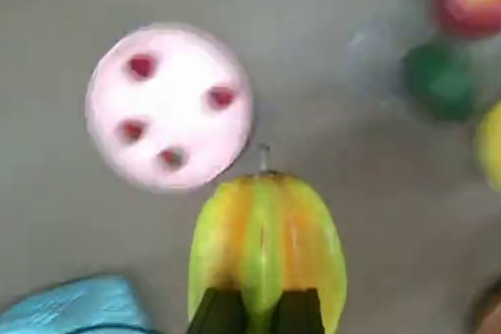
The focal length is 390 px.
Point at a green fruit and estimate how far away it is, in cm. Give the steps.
Location: (438, 73)
Opposite edges: (431, 43), (447, 119)
Size in the image = sqrt((447 - 431)^2 + (119 - 43)^2) = 78 px
Actual size ≈ 8.2 cm
Depth = focal length * actual size / size in the image = 390 * 8.2 / 78 = 41.0 cm
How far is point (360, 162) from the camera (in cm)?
51.8
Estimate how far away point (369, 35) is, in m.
0.47
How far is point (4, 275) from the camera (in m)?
0.59
